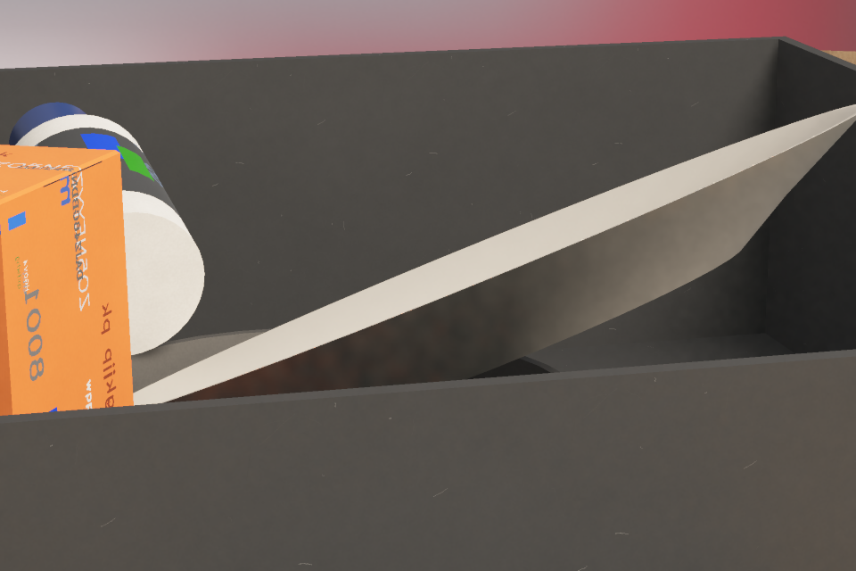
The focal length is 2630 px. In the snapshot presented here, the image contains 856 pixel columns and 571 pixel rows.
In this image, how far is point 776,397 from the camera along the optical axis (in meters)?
0.594

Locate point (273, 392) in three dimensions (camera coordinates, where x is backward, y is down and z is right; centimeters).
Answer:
(-66.2, 2.7, -3.9)

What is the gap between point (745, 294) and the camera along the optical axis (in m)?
1.029

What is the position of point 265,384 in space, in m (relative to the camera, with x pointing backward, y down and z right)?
(-0.655, 0.025, -0.041)

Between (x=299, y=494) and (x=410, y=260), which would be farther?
(x=410, y=260)

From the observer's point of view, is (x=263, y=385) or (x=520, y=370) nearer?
(x=263, y=385)

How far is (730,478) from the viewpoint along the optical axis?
0.596 metres

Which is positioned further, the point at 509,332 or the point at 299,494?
the point at 509,332

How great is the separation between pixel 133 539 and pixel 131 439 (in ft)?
0.073

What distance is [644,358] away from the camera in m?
1.001

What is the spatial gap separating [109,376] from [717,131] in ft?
1.396

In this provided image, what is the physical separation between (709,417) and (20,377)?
15.5 centimetres

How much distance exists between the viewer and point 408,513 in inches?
22.66

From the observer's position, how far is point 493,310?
0.643 m

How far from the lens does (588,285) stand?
65.3 cm

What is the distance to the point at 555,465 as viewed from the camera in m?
0.583

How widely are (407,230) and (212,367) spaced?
0.187 meters
